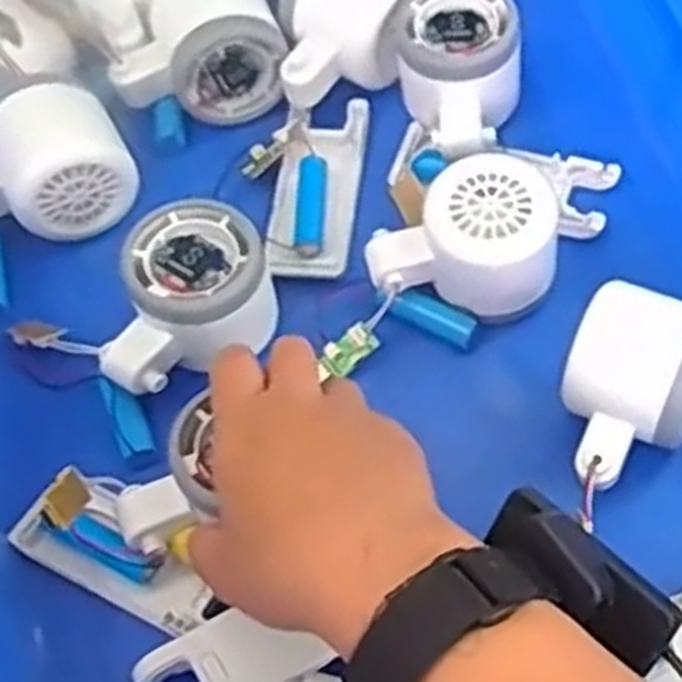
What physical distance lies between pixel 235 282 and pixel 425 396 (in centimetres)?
9.7

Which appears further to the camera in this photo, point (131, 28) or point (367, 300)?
point (131, 28)

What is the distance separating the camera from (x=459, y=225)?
1.499 ft

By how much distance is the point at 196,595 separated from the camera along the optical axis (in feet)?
1.41

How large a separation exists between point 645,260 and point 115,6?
288mm

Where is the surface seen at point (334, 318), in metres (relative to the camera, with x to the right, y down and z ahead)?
(-0.002, -0.009, 0.487)

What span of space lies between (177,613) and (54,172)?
20.0 cm

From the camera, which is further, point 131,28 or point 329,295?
point 131,28

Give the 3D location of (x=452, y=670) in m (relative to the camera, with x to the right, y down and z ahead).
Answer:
(0.030, 0.091, 0.285)

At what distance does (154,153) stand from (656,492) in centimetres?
29.6

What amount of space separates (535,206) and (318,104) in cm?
14.1

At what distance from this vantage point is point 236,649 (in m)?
0.40

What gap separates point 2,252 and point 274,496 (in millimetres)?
237

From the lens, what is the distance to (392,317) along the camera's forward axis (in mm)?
484

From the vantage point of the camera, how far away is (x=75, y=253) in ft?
1.76

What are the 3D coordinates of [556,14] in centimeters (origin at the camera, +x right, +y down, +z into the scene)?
(11.5, -17.0, 57.6)

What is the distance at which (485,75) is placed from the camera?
1.663 ft

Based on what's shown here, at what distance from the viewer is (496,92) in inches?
20.14

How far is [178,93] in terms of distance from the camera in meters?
0.55

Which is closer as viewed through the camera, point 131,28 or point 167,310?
point 167,310

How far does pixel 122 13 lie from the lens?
56.6cm
